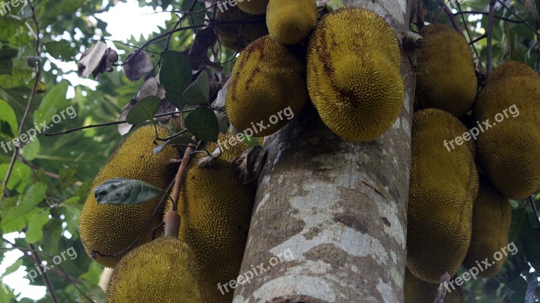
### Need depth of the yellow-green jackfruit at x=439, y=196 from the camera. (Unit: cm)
~176.7 cm.

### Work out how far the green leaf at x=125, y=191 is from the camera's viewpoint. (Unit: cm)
~169.8 cm.

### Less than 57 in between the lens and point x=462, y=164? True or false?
False.

